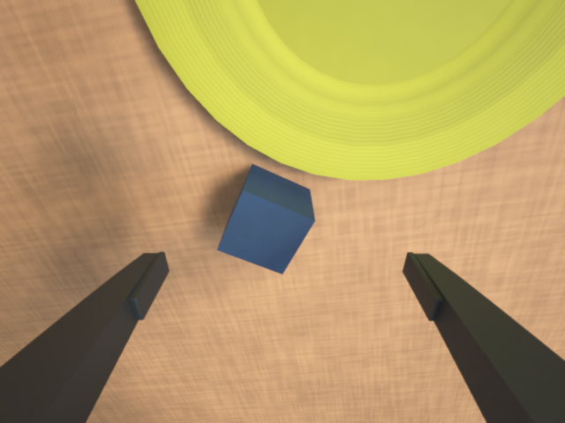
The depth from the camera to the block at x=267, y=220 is 6 inches.
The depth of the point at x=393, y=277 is 8 inches.
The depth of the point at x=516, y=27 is 5 inches.
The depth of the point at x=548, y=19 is 5 inches.
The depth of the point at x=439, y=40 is 5 inches.
